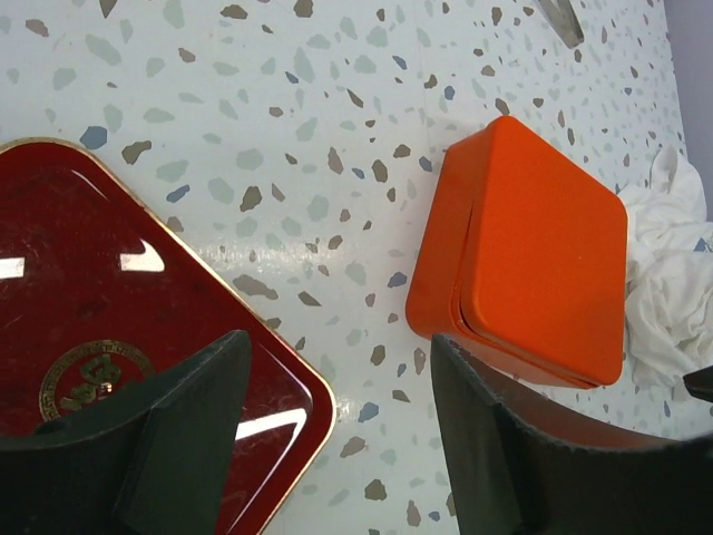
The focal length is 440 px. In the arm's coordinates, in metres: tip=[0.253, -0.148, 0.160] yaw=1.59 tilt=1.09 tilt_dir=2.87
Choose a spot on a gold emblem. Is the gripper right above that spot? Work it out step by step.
Gold emblem: at (93, 370)
Going straight down, the gripper lands at: (234, 344)
Offset right in the image ≈ -0.076 m
Offset up in the image ≈ -0.015 m
Image right, in the arm's axes = (cos(yaw), sin(yaw)) = (cos(1.59), sin(1.59)) = (-0.019, 1.000)
Image up, in the arm's axes = (-sin(yaw), cos(yaw)) = (-1.000, -0.019)
Move = offset right × image right + offset up × image up = -0.076 × (-0.019, 1.000) + (-0.015) × (-1.000, -0.019) = (0.016, -0.076) m
Goal = tip + move = (0.253, -0.148) + (0.016, -0.076) = (0.269, -0.224) m
Distance to move = √(0.016² + (-0.076)²) = 0.078 m
Lined up (within 0.02 m)? 0.078 ≥ 0.02, so no
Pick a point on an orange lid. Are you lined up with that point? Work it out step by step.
Orange lid: at (543, 270)
Going straight down, the gripper lands at: (234, 344)
Offset right in the image ≈ 0.213 m
Offset up in the image ≈ 0.056 m
Image right, in the arm's axes = (cos(yaw), sin(yaw)) = (cos(1.59), sin(1.59)) = (-0.019, 1.000)
Image up, in the arm's axes = (-sin(yaw), cos(yaw)) = (-1.000, -0.019)
Move = offset right × image right + offset up × image up = 0.213 × (-0.019, 1.000) + 0.056 × (-1.000, -0.019) = (-0.060, 0.212) m
Goal = tip + move = (0.253, -0.148) + (-0.060, 0.212) = (0.193, 0.064) m
Distance to move = √((-0.060)² + 0.212²) = 0.220 m
Lined up (within 0.02 m)? 0.220 ≥ 0.02, so no
